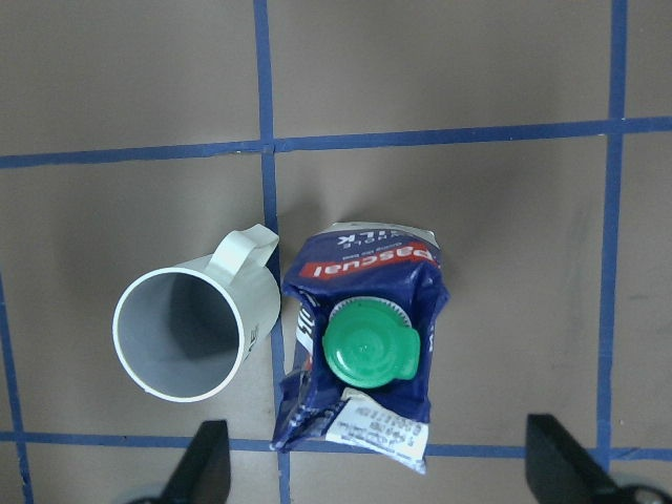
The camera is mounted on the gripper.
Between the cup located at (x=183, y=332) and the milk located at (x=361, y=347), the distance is 8.9 inches.
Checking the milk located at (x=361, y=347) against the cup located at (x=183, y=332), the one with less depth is the milk.
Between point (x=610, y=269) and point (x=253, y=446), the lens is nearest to point (x=610, y=269).
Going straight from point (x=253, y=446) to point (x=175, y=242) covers 7.0 inches.
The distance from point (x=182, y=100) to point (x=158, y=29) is 2.1 inches.
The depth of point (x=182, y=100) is 14.3 inches.
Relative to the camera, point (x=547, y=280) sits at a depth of 13.7 inches.
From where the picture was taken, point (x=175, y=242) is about 15.1 inches away.
